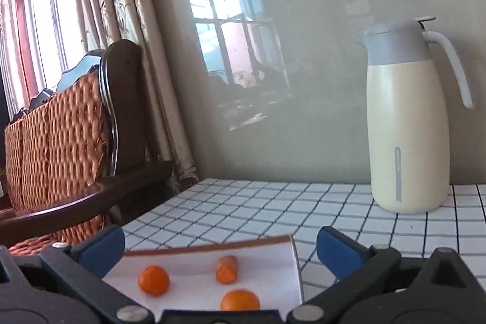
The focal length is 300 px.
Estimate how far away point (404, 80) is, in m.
0.328
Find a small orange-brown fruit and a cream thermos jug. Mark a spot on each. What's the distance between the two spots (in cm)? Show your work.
Small orange-brown fruit: pixel (227, 264), depth ≈ 34.0 cm
Cream thermos jug: pixel (407, 118), depth ≈ 33.8 cm
Difference in the image plane ≈ 29.8 cm
Depth difference = 34.0 − 33.8 = 0.2 cm
Straight-line distance = √(difference in the image plane² + depth difference²) = √(29.8² + 0.2²) = 29.8 cm
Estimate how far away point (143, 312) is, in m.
0.056
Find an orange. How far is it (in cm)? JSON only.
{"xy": [154, 281], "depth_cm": 33.1}
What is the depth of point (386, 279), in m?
0.072
